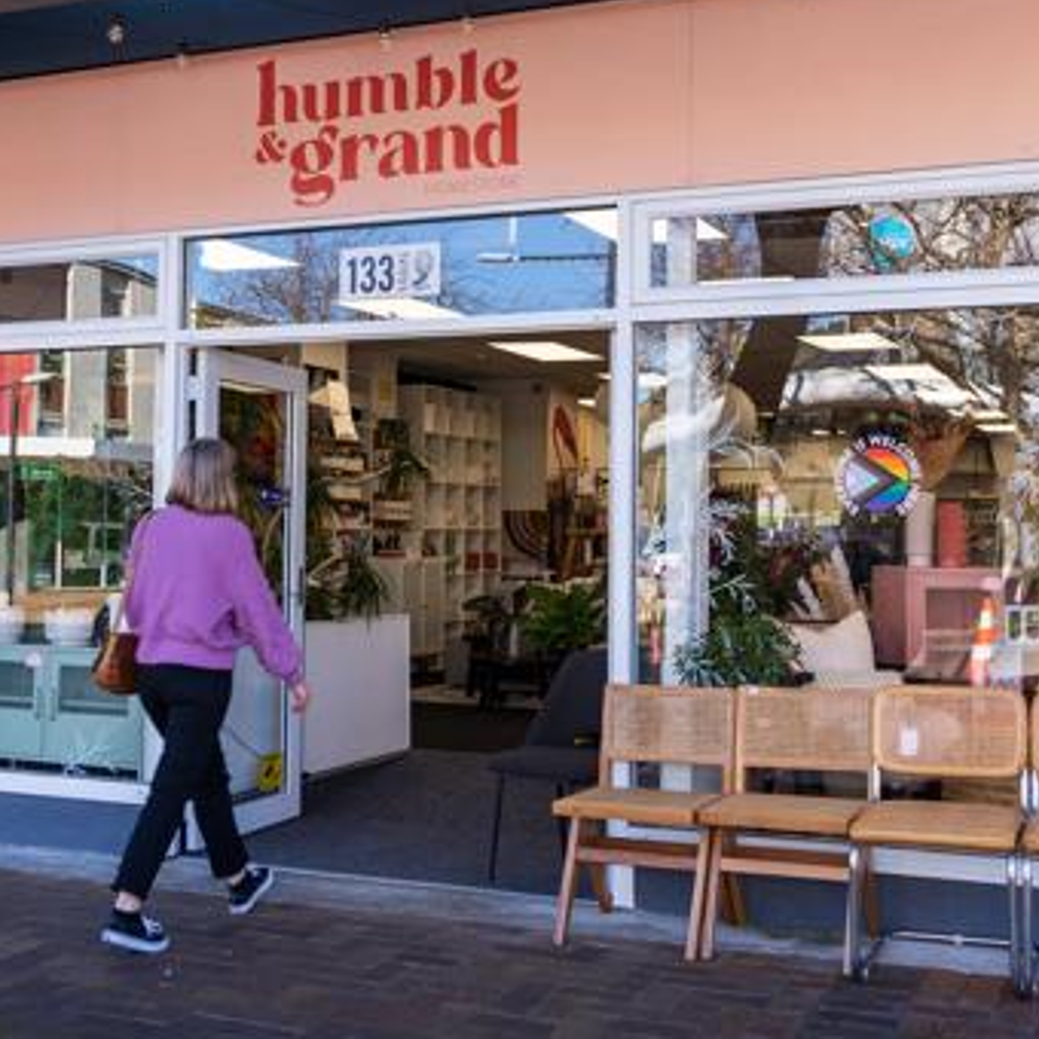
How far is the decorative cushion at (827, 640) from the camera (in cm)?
576.6
